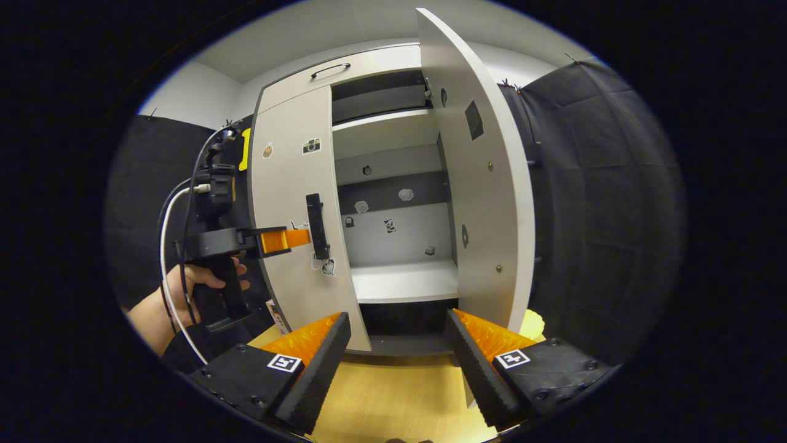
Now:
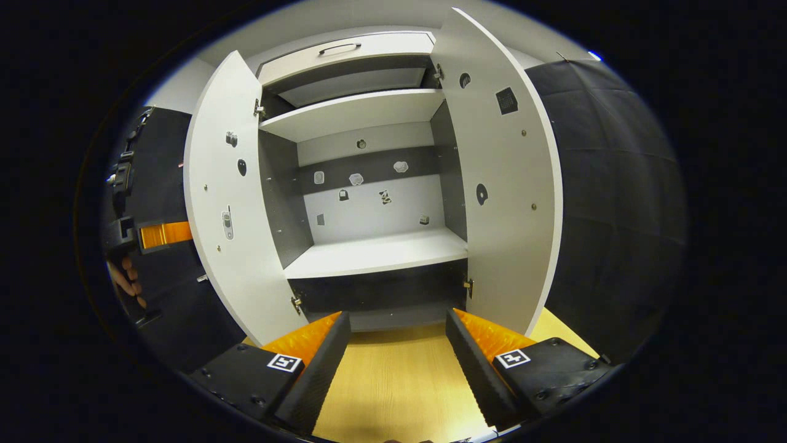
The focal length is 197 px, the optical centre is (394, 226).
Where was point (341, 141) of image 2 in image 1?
[346, 168]
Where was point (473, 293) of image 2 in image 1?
hidden
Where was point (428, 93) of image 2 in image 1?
[423, 115]
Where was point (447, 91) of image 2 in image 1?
[436, 111]
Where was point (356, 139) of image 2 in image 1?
[362, 166]
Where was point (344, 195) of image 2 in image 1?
[350, 222]
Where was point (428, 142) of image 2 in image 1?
[435, 167]
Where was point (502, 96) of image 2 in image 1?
[470, 115]
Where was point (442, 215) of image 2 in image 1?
[449, 245]
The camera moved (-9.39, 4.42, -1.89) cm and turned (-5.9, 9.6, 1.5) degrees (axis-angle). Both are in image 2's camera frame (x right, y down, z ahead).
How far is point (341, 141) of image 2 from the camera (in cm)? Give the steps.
Match in image 1: (346, 168)
Lens distortion: too large to triangulate
Estimated depth ~ 61.7 cm
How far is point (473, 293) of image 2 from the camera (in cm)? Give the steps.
Match in image 1: hidden, so can't triangulate
Estimated depth ~ 41.5 cm
